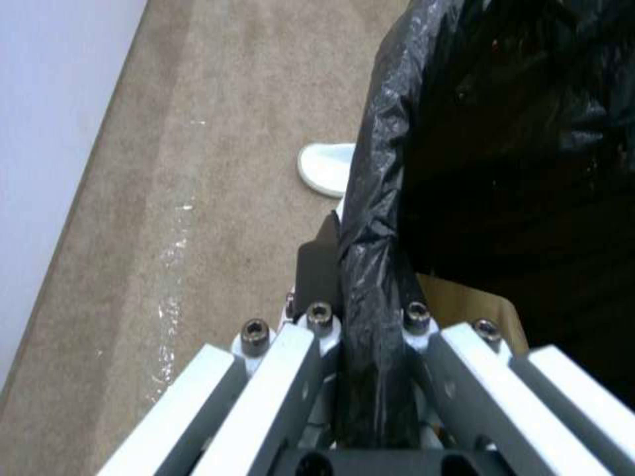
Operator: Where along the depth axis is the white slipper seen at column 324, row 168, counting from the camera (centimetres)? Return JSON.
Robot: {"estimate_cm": 66}
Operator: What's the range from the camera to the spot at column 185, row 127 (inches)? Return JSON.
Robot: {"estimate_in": 29}
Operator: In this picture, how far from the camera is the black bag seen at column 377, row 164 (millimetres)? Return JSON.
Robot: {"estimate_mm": 112}
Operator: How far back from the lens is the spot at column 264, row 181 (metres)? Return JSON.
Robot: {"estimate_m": 0.67}
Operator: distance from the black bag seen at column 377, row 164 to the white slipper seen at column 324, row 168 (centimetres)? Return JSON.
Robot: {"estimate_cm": 56}
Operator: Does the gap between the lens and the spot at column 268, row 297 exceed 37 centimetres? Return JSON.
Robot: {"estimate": true}
